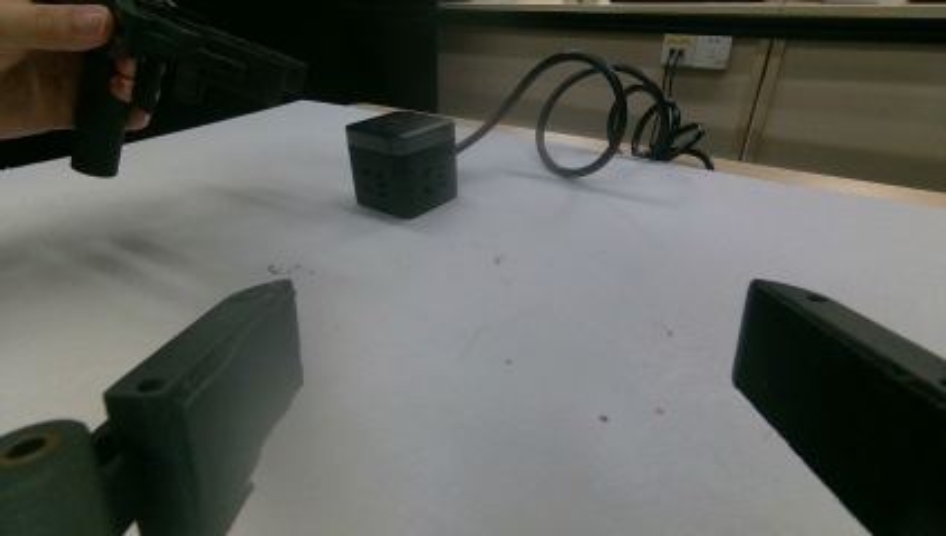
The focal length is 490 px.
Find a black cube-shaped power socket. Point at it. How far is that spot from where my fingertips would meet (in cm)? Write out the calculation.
Where the fingertips would meet: pixel (510, 295), depth ~ 11.2 cm
Black cube-shaped power socket: pixel (402, 141), depth ~ 30.9 cm
Ahead = object depth - fingertip depth = 30.9 - 11.2 = 19.7 cm
Right of the fingertips ~ -5.3 cm
Down from the fingertips ~ -8.7 cm
Straight-line distance = sqrt(ahead**2 + right**2 + down**2) = sqrt(19.7**2 + (-5.3)**2 + (-8.7)**2) = 22.2 cm
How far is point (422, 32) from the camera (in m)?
1.361
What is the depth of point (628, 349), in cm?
21.5
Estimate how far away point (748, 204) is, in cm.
34.1
